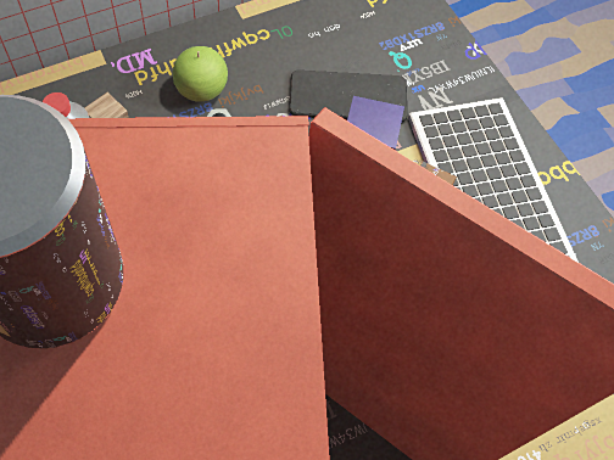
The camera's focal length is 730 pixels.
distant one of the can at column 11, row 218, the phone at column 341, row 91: the phone
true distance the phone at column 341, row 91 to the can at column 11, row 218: 30.5 inches
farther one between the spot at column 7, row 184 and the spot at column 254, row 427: the spot at column 254, row 427
